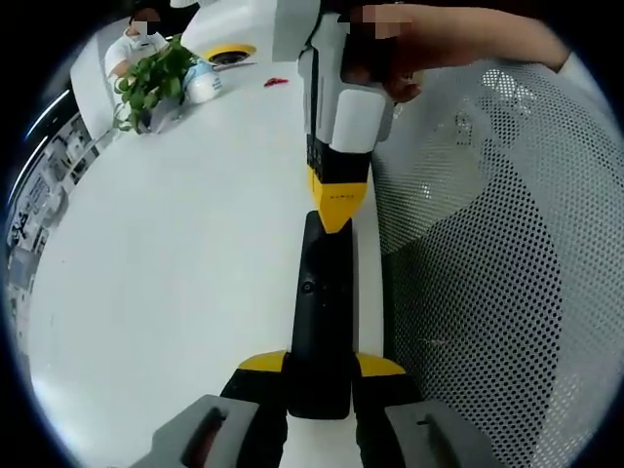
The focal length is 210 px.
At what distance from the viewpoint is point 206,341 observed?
0.415 ft

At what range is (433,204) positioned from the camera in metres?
0.148

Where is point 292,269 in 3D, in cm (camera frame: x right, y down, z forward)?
(-2.3, 1.5, 15.8)

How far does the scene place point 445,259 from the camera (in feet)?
0.432

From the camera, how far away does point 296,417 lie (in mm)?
101

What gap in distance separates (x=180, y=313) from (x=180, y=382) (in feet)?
0.193

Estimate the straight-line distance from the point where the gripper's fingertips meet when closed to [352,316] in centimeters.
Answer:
2.3

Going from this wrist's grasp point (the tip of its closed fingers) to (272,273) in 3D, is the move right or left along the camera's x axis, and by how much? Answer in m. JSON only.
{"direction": "left", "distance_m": 0.037}

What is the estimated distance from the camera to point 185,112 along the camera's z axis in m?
0.395

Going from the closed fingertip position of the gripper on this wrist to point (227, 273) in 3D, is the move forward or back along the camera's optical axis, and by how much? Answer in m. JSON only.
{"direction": "forward", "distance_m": 0.031}

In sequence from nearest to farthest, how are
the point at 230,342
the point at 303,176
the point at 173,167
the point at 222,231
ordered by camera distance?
the point at 230,342
the point at 222,231
the point at 303,176
the point at 173,167

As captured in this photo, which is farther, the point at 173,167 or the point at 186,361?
the point at 173,167

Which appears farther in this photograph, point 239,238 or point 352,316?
point 239,238

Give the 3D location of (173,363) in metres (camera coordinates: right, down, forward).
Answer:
(-0.120, 0.090, 0.114)

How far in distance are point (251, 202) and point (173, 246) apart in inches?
3.73

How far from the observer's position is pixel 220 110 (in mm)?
352

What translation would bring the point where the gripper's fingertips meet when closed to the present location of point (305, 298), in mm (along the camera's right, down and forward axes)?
(-9, -19, 7)

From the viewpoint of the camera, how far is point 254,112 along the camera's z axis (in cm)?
32.1

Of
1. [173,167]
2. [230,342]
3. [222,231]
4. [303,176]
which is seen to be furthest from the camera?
[173,167]

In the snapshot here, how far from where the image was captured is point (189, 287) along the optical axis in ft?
0.486

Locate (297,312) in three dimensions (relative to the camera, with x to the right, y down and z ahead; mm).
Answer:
(-16, 40, 129)

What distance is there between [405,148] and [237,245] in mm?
188

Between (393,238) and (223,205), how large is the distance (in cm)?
17.2

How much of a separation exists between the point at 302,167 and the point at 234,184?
0.263ft

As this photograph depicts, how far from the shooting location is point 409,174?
0.176 meters

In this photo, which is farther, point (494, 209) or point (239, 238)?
point (239, 238)

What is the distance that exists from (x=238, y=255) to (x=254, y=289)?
0.035m
